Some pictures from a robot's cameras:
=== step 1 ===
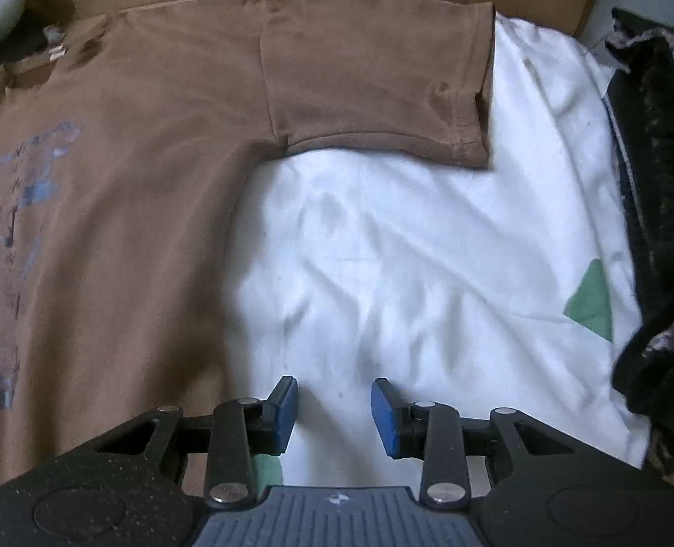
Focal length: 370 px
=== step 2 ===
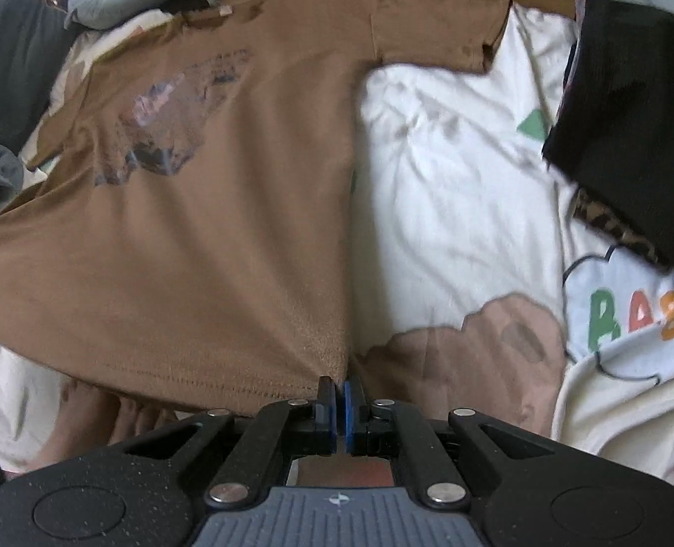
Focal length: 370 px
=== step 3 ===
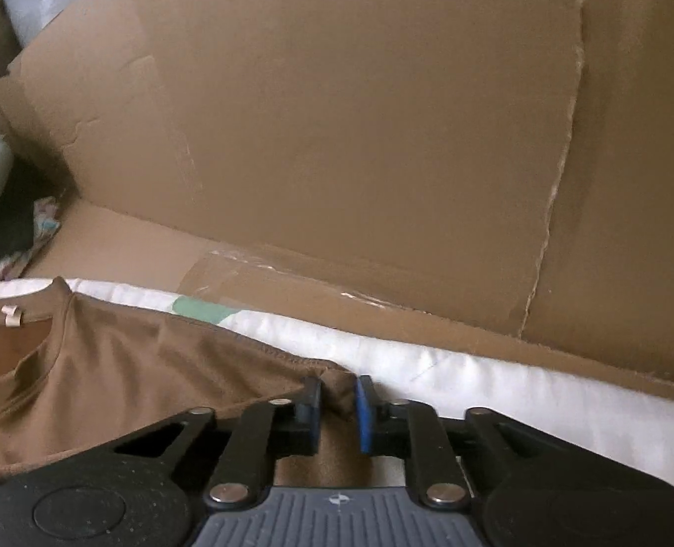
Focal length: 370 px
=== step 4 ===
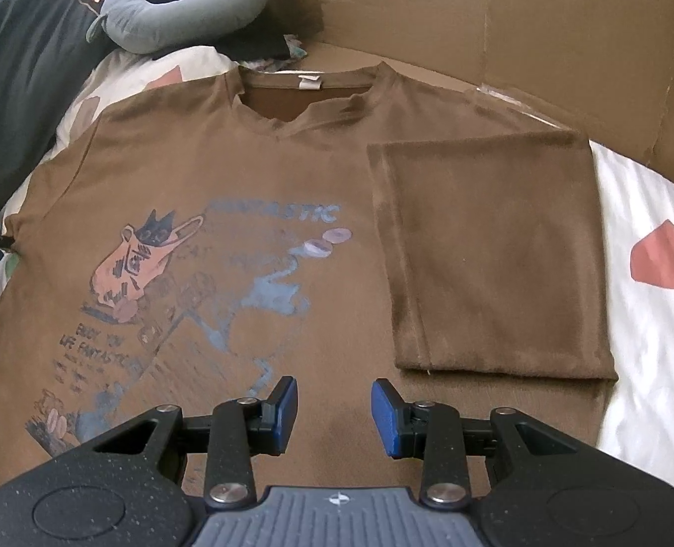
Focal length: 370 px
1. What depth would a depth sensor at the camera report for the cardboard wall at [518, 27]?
roughly 27.6 centimetres
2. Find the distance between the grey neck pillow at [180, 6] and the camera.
roughly 39.6 centimetres
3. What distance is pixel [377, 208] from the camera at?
roughly 24.7 centimetres
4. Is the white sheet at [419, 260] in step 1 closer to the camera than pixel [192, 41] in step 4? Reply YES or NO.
YES
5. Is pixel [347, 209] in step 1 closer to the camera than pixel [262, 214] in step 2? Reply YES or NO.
YES
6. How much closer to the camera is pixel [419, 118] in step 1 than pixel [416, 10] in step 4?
15.8 centimetres
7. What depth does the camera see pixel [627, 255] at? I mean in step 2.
roughly 21.5 centimetres
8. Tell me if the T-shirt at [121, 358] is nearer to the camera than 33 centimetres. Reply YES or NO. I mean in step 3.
YES
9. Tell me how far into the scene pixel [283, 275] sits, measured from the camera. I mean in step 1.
roughly 17.0 centimetres
